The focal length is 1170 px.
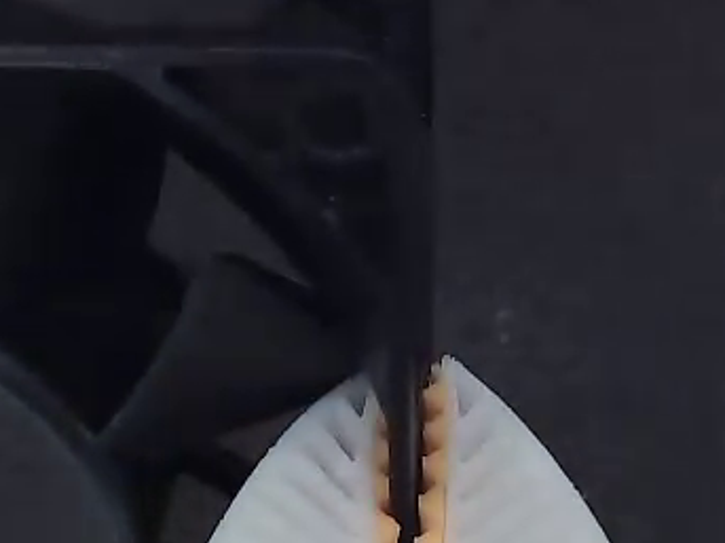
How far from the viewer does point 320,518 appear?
12.1 centimetres

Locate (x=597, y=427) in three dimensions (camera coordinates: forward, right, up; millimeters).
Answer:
(282, 58, -39)

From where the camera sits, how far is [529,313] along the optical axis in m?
0.280

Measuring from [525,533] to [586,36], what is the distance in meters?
0.164

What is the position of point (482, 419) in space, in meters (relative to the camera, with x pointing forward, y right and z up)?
(0.132, 0.014, -0.017)

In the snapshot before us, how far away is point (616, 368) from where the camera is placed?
27.7 cm

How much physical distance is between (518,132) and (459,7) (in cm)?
3.2

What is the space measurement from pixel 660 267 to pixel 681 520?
2.66 inches

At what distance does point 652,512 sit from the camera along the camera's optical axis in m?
0.283

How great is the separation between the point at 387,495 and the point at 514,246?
158 millimetres

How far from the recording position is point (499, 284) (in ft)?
0.921

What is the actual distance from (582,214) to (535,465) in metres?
0.152

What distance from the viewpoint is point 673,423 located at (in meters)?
0.276

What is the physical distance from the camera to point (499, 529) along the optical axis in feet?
0.393

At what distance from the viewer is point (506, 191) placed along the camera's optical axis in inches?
10.79

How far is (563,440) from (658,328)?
0.038 metres

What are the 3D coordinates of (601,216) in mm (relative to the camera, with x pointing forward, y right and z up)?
(268, 56, 13)

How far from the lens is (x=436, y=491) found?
125 millimetres
